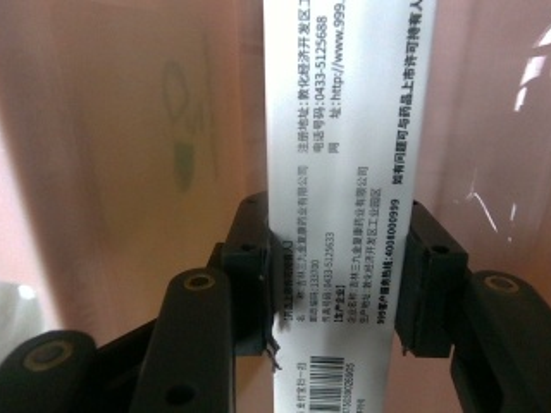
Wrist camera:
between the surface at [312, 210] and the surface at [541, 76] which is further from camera the surface at [541, 76]
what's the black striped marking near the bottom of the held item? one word barcode
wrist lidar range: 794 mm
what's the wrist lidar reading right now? The wrist lidar reads 794 mm.
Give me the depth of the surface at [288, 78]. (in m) around 0.071 metres
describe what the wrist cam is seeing A black two-fingered gripper is holding a narrow white box printed with Chinese text in front of a blurry pinkish-orange background.
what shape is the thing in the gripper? long, narrow rectangle
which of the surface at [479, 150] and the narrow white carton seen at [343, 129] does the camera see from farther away the surface at [479, 150]
